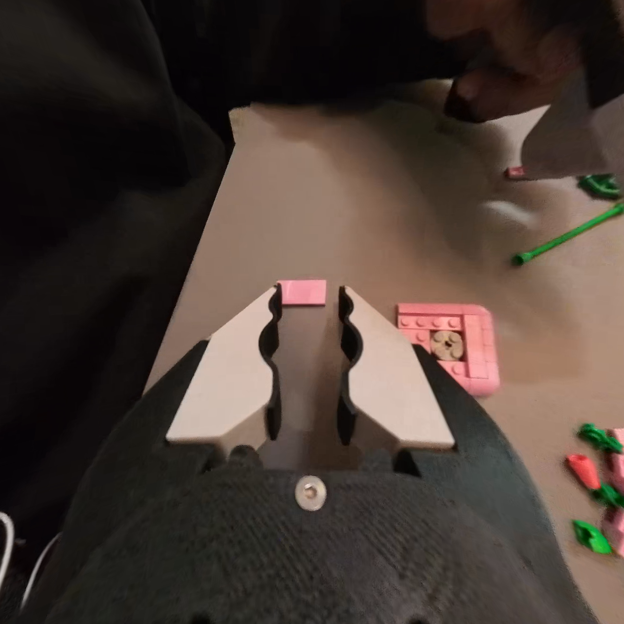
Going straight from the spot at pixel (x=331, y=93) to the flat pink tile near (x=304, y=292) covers 18 centimeters.
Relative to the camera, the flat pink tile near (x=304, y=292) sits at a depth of 16 centimeters.
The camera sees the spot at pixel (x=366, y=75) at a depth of 20 centimeters.
